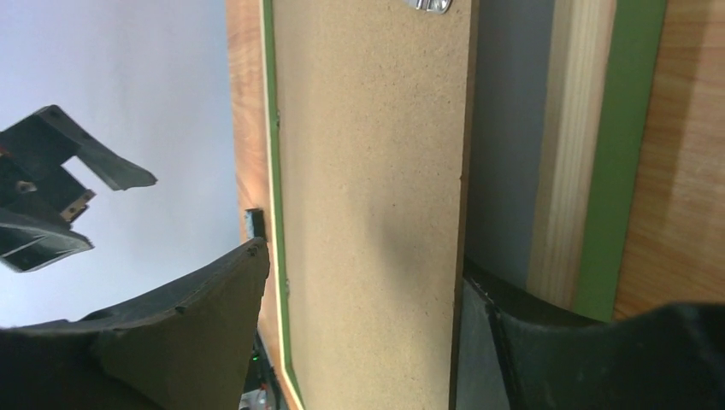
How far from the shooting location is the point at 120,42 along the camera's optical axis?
2.143 feet

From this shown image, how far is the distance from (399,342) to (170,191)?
2.505 ft

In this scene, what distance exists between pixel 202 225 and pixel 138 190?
15.1 centimetres

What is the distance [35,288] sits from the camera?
72.4 cm

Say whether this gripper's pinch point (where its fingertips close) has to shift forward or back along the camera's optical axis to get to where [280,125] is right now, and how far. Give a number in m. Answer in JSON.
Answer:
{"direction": "forward", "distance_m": 0.203}

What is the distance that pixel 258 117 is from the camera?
48.8 cm

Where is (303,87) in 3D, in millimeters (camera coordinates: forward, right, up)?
(266, -40, 84)

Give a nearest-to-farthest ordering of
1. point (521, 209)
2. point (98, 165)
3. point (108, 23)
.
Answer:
1. point (521, 209)
2. point (98, 165)
3. point (108, 23)

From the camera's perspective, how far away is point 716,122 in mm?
80

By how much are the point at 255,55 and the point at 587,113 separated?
1.500 feet

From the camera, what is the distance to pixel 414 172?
4.95 inches

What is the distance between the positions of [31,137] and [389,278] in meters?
0.393

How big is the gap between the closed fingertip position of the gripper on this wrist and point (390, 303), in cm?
3.1

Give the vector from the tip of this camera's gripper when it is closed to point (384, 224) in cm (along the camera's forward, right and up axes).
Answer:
(0.3, 1.7, 0.9)

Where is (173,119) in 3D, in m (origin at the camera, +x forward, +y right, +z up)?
(0.735, -0.372, 0.169)

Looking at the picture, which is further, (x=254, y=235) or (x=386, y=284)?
(x=254, y=235)

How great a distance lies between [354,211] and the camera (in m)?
0.185

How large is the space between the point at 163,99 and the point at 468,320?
0.781m

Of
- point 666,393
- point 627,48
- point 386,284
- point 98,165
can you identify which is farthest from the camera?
point 98,165

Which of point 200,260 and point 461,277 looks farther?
point 200,260

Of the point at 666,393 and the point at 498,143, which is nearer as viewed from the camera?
the point at 666,393

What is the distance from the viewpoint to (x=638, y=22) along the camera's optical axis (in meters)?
0.084

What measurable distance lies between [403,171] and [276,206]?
26.9cm

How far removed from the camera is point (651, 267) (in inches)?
3.71

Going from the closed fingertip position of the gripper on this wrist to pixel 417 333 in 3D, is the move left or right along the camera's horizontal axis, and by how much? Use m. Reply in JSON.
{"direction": "right", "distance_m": 0.027}

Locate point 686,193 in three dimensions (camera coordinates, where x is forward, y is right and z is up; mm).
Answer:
(86, 78, 2)

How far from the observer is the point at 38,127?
354mm
